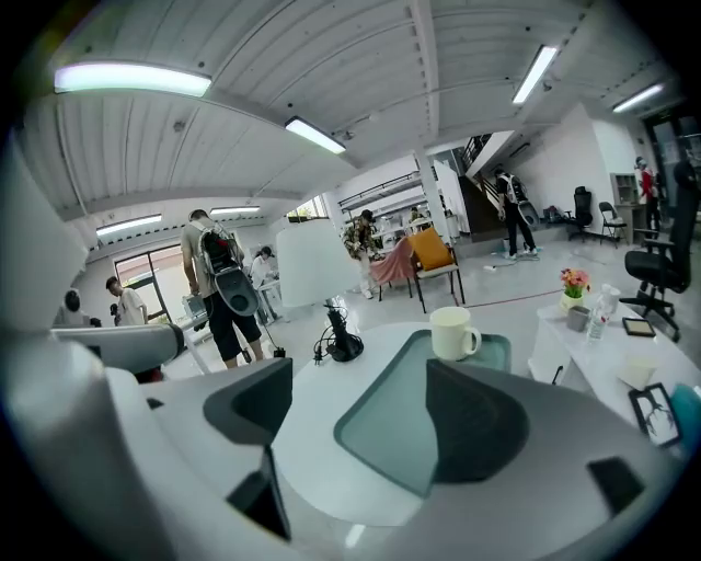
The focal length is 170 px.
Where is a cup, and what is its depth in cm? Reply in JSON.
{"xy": [451, 333], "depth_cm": 28.3}
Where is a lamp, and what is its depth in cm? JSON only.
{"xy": [313, 263], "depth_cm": 33.6}
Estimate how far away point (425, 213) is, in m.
3.23
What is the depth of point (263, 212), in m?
4.36
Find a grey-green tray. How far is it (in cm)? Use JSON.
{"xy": [387, 428], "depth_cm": 20.9}
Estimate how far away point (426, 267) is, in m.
1.72
